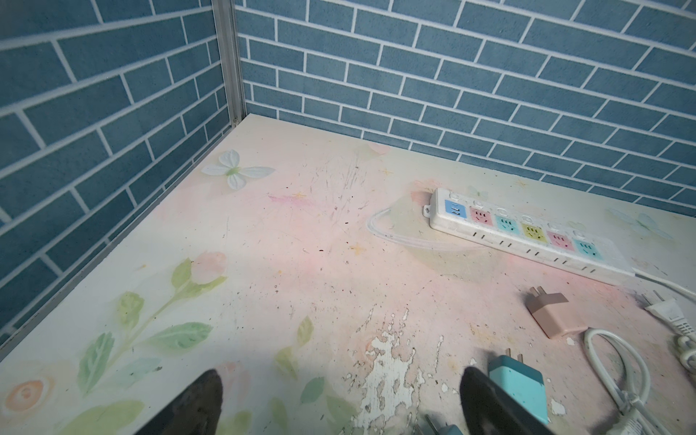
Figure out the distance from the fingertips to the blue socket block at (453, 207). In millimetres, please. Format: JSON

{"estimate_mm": 361}

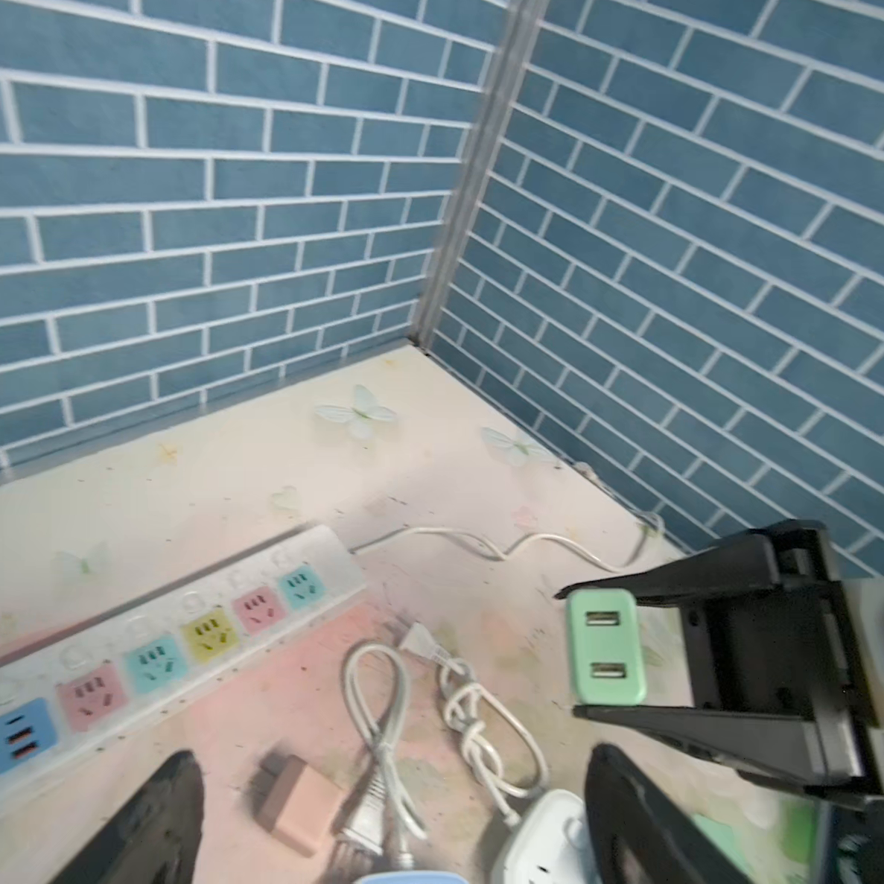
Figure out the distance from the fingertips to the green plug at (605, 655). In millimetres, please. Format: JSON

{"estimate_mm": 134}

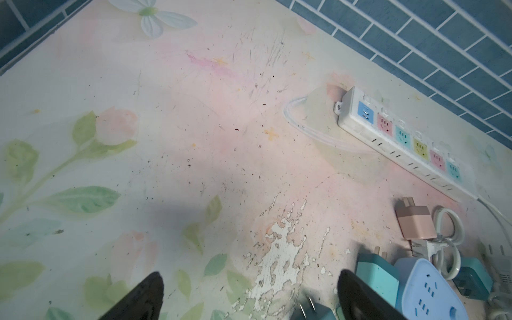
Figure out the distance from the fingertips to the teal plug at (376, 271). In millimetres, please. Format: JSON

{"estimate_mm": 199}

